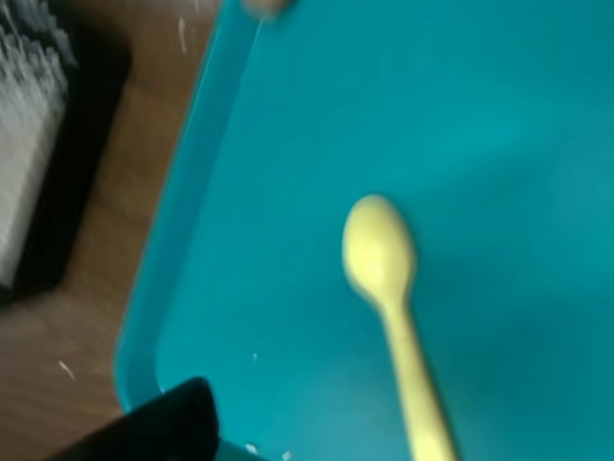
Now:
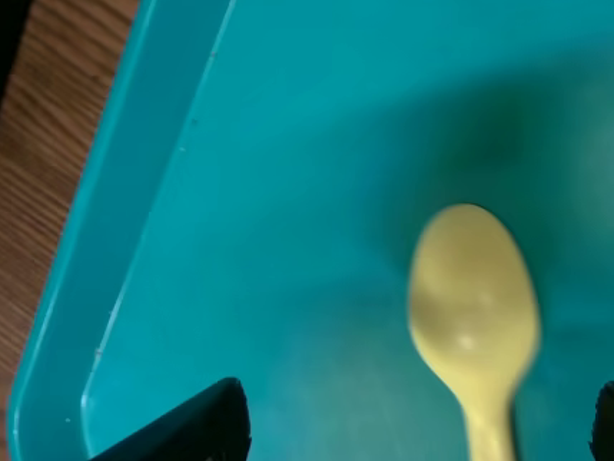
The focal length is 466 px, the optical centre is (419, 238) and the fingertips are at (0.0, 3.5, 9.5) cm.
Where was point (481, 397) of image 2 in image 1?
[388, 287]
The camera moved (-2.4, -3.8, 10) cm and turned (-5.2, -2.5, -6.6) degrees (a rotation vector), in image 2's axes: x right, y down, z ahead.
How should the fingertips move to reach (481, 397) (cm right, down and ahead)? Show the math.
In image 1: (388, 287)
Lens distortion: small
Corrected for the turn = (388, 287) rotated by (5.2, 2.5, 6.6) degrees = (405, 242)
Shift in y = 242 - 397 = -155 px
Pixels from centre = 242 - 238 = 4 px
Depth = (focal length × move down - pixels from centre × move ahead) / shift = (466 × (-3.8) - 4 × 10) / (-155) = (-1770.8 - 40) / (-155) = -1810.8 / (-155) = 11.7 cm
Right of the camera = (x - centre x) × depth / focal length = (481 - 419) × 11.7 / 466 = 1.6 cm
Down from the camera = (y - centre y) × depth / focal length = (397 - 238) × 11.7 / 466 = 4.0 cm
From the fingertips = (right, down, depth) - fingertips = (1.6, 4.0, 11.7) - (0.0, 3.5, 9.5) = (1.6, 0.5, 2.2) cm
Is that point where the fingertips would close? no
